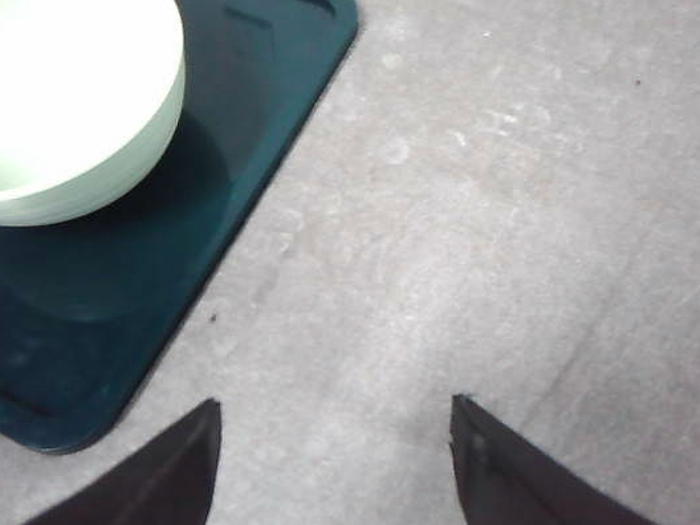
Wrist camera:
Q: Is the spot at x=85, y=414 more distant from the camera than 160 mm?
[A] Yes [B] No
A: [A]
Q: At what distance from the camera does the spot at x=317, y=169 appear?
[A] 1313 mm [B] 283 mm [C] 610 mm
A: [B]
Q: Kindly provide the distance between the spot at x=398, y=351 and the spot at x=526, y=432.
[A] 113 mm [B] 57 mm
A: [B]
Q: What is the Euclidean distance between the spot at x=508, y=326 and the spot at x=366, y=387?
[A] 45 mm [B] 31 mm [C] 92 mm [D] 64 mm
A: [D]
